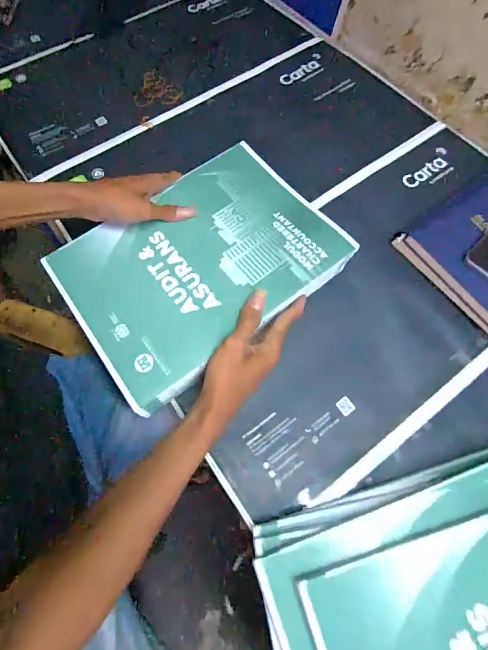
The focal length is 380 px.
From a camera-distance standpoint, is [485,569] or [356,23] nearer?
[485,569]

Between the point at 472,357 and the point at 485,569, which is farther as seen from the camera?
the point at 472,357

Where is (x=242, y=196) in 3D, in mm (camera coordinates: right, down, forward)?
(-5, -170, 480)

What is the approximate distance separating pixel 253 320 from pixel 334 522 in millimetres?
197

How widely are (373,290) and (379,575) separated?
0.305 meters

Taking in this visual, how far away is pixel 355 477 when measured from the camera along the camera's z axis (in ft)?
1.457

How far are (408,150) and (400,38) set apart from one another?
193mm

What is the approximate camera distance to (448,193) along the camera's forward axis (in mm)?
572

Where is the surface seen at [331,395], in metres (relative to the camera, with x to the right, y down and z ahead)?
(0.098, 0.076, 0.477)

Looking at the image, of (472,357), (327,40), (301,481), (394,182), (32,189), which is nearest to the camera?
(32,189)

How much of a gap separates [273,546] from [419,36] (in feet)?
2.390

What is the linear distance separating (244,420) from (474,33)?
62.1 cm

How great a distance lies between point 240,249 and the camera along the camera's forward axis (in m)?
0.454

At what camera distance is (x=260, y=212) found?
0.475 metres

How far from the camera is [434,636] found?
0.356 metres

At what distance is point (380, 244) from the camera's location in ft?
1.774

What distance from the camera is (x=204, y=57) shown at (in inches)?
29.99

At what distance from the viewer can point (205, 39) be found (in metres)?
0.742

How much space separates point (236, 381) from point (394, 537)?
18.7 centimetres

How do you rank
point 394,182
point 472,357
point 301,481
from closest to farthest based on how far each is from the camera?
point 301,481 → point 472,357 → point 394,182

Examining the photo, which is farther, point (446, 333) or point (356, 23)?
point (356, 23)

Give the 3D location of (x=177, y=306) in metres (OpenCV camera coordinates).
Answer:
(-0.077, -0.023, 0.421)

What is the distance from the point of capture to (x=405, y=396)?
478 mm
